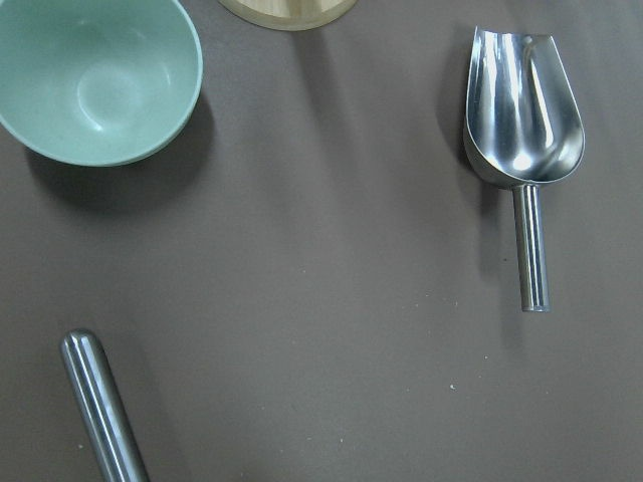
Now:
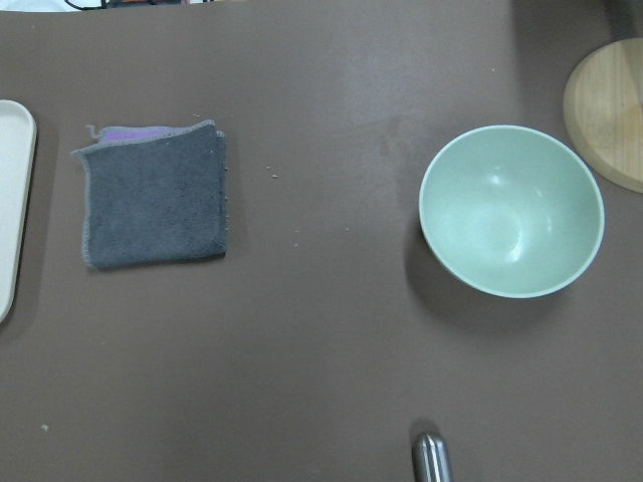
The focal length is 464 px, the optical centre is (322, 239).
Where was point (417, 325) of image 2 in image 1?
[49, 220]
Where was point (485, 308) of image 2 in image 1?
[126, 185]
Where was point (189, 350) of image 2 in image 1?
out of view
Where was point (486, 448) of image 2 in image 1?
[147, 329]
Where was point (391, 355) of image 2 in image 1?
[24, 259]
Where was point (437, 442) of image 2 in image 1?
[81, 338]
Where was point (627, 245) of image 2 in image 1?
[271, 89]
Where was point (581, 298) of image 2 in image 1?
[228, 154]
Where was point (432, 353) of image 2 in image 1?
[72, 246]
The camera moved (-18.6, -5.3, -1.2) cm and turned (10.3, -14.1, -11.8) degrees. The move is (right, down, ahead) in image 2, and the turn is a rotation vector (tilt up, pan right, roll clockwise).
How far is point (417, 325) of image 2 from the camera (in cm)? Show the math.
Same point in image 1: (49, 220)
Lens distortion: small
Without the rotation = (49, 220) rotated by (-10.3, 14.1, 11.8) degrees = (186, 262)
Parallax in x = 186 - 417 = -231 px
Pixels from centre = 186 - 322 = -136 px
Depth = (focal length × move right - pixels from centre × move ahead) / parallax = (464 × (-18.6) - (-136) × (-1.2)) / (-231) = (-8630.4 - 163.2) / (-231) = -8793.6 / (-231) = 38.1 cm
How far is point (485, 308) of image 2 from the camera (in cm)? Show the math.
Same point in image 1: (126, 185)
Lens distortion: small
Without the rotation = (126, 185) rotated by (-10.3, 14.1, 11.8) degrees = (256, 245)
Parallax in x = 256 - 485 = -229 px
Pixels from centre = 256 - 322 = -66 px
Depth = (focal length × move right - pixels from centre × move ahead) / parallax = (464 × (-18.6) - (-66) × (-1.2)) / (-229) = (-8630.4 - 79.2) / (-229) = -8709.6 / (-229) = 38.0 cm
